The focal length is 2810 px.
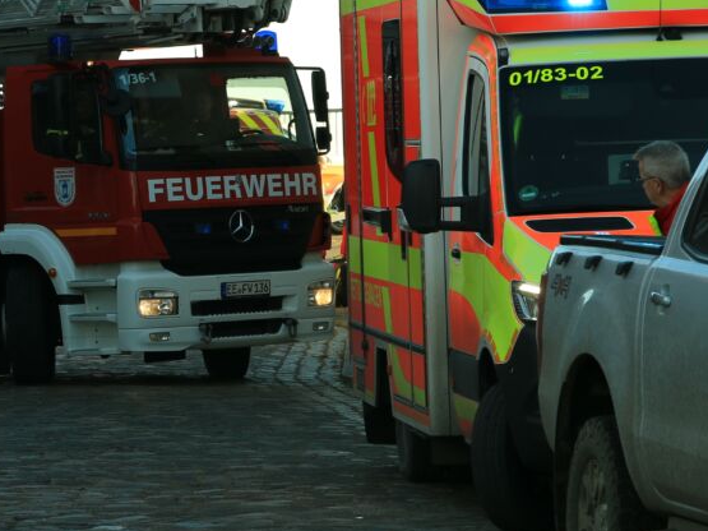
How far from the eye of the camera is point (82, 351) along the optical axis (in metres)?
23.8

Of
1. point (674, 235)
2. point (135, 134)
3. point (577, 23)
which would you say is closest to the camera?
point (674, 235)

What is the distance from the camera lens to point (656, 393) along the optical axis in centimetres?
895

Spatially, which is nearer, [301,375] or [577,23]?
[577,23]

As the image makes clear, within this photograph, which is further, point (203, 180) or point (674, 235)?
point (203, 180)

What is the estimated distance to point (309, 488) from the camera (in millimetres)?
14584

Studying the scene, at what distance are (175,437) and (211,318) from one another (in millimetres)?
5443

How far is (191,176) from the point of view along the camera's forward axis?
23.5 metres

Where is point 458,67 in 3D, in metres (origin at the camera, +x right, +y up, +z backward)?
(0.49, 0.93, -13.14)

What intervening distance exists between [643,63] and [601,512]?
3.69m

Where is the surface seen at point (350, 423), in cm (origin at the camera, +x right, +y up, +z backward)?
(-3, -109, -1940)

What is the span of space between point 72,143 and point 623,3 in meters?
11.1

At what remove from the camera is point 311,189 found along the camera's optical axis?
2421 cm

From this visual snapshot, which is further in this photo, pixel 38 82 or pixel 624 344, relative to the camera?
pixel 38 82

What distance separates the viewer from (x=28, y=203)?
23.9 meters

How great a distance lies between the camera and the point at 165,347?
77.0ft

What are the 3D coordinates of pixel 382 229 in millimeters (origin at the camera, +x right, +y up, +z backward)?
(145, 188, -14504)

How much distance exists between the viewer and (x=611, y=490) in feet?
30.8

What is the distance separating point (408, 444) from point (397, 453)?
4.77ft

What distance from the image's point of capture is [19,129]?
938 inches

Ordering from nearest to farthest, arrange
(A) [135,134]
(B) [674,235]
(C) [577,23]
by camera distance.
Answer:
(B) [674,235] → (C) [577,23] → (A) [135,134]

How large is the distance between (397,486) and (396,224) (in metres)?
1.46

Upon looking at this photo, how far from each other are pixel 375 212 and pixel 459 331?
1886 millimetres
